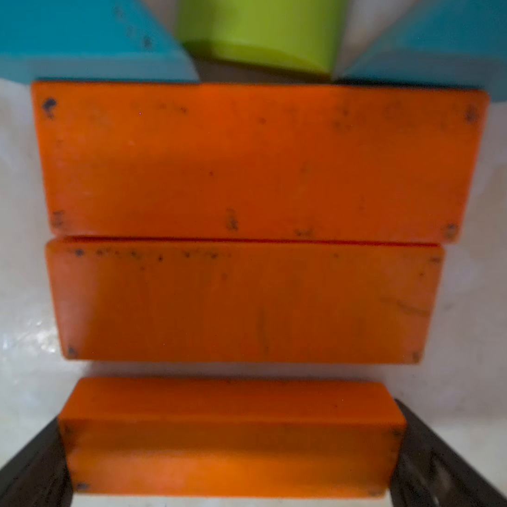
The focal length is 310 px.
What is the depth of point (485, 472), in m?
0.105
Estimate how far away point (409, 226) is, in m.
0.066
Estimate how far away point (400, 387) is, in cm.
9.6
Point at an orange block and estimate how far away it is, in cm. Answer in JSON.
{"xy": [192, 437], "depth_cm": 7.9}
